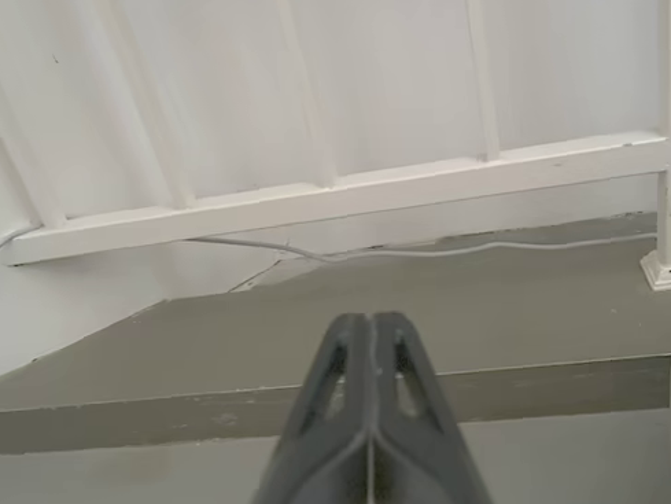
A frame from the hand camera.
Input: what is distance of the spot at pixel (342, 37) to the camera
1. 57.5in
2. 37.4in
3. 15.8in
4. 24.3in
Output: 2
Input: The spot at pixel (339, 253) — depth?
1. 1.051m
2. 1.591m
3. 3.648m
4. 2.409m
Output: 1
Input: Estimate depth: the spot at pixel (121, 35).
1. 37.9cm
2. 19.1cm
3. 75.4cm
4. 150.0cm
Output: 3
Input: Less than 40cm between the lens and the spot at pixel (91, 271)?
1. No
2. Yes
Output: 1
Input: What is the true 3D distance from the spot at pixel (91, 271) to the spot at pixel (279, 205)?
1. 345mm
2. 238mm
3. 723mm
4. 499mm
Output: 1
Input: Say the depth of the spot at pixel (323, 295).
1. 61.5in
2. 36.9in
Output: 2
